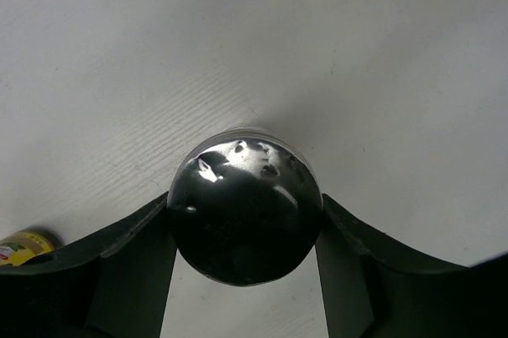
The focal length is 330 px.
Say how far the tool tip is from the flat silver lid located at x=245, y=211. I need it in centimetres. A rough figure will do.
3
